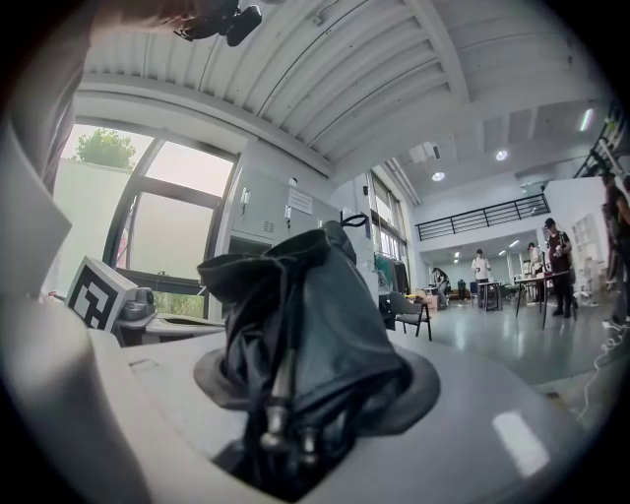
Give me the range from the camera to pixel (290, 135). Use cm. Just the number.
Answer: 157.8
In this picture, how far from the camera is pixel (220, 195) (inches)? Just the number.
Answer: 53.3
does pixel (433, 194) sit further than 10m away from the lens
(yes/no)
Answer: No.
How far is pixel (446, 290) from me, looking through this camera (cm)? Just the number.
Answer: 421.0
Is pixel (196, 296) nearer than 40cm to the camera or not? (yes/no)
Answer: No.
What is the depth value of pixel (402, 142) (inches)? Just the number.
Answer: 52.4
